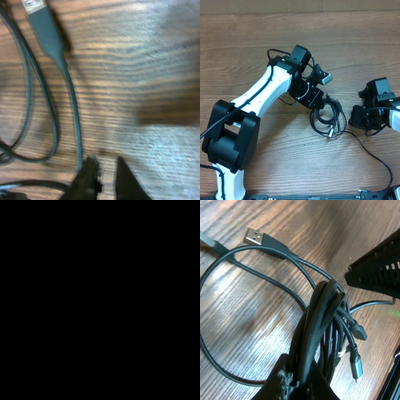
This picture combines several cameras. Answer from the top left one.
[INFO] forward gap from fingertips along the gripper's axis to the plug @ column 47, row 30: 43 millimeters
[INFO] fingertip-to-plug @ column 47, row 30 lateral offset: 38 millimeters left
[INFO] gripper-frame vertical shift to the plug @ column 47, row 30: 64 millimeters up
